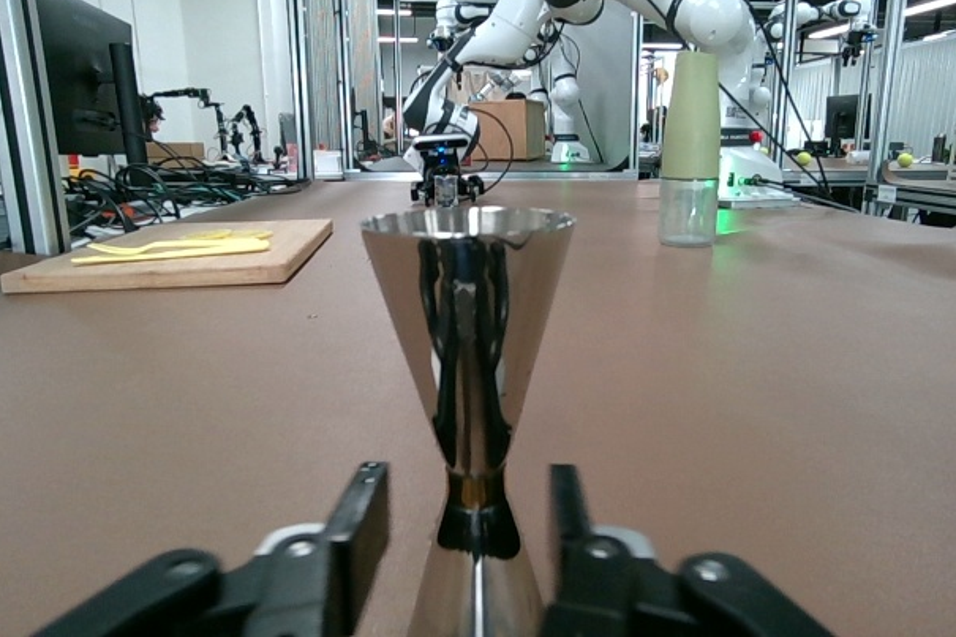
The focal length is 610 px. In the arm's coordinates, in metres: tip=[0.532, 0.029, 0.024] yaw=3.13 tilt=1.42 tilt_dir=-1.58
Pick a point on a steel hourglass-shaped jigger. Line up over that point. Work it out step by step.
Steel hourglass-shaped jigger: pixel (470, 337)
Spot straight below the gripper: (472, 615)
Error right in the image ≈ 0.004 m
Error up in the image ≈ -0.026 m (measured in the arm's xy plane; from this camera angle, the point appears above the landing spot)
Image right, in the arm's axes = (cos(yaw), sin(yaw)) = (cos(3.13), sin(3.13)) = (-1.000, 0.012)
Image up, in the arm's axes = (-sin(yaw), cos(yaw)) = (-0.012, -1.000)
Move = error right × image right + error up × image up = 0.004 × (-1.000, 0.012) + (-0.026) × (-0.012, -1.000) = (-0.004, 0.026) m
New position = tip + move = (0.532, 0.029) + (-0.004, 0.026) = (0.528, 0.055) m
Distance to move = √((-0.004)² + 0.026²) = 0.026 m
Lined up to begin with (within 0.02 m)? 0.026 ≥ 0.02, so no
